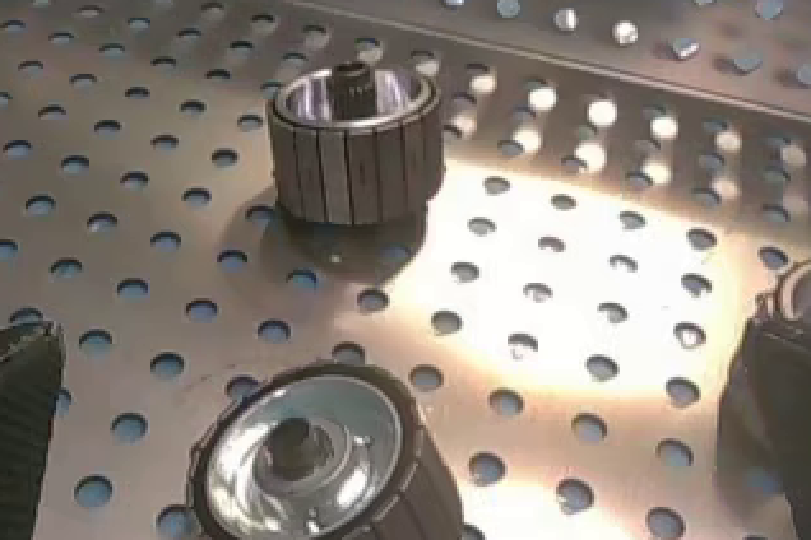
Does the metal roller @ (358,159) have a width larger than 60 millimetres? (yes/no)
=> No
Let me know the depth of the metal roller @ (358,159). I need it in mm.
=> Roughly 188 millimetres
